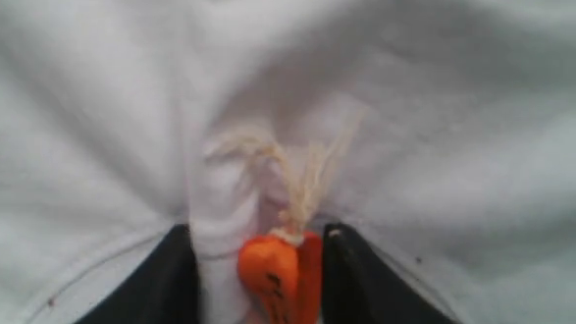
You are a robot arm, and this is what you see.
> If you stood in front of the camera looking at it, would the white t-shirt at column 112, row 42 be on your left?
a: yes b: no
b
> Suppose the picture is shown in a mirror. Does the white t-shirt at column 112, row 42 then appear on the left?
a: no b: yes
a
